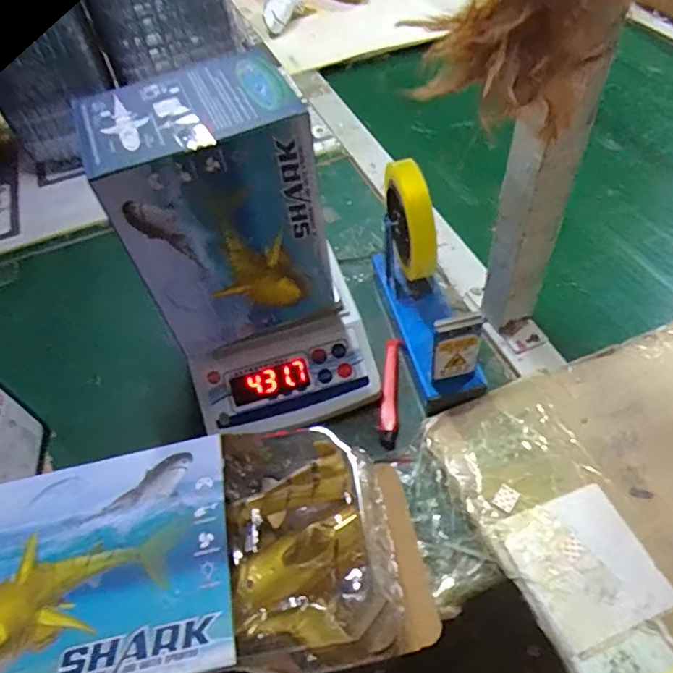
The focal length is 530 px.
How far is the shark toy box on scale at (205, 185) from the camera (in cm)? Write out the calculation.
Edge pixels: (175, 71), (255, 335)
Physical span across the line of sight ≈ 23.5 cm
Apparent span = sqrt((255 - 175)^2 + (335 - 71)^2) = 276 px
Depth = focal length * physical span / apparent span = 530 * 23.5 / 276 = 45.1 cm
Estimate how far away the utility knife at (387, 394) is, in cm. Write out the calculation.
Edge pixels: (390, 339), (387, 450)
Physical span across the line of sight ≈ 11.2 cm
Apparent span = sqrt((390 - 387)^2 + (450 - 339)^2) = 111 px
Depth = focal length * physical span / apparent span = 530 * 11.2 / 111 = 53.5 cm
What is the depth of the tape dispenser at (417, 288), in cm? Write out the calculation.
Edge pixels: (389, 162), (477, 397)
Physical span across the line of sight ≈ 24.0 cm
Apparent span = sqrt((477 - 389)^2 + (397 - 162)^2) = 251 px
Depth = focal length * physical span / apparent span = 530 * 24.0 / 251 = 50.7 cm
